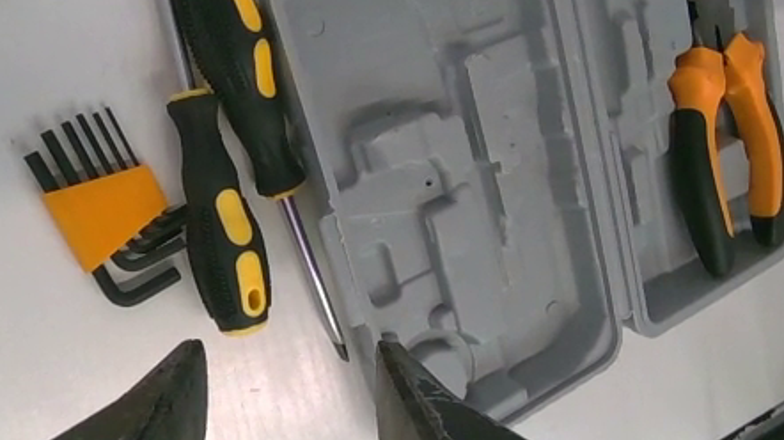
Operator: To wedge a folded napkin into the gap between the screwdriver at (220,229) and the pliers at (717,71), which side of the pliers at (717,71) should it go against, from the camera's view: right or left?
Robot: left
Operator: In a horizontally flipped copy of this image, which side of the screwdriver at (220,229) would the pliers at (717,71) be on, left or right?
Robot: left
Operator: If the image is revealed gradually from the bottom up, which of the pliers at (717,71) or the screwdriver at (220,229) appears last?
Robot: the pliers
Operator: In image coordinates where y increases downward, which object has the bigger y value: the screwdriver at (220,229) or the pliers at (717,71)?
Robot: the screwdriver
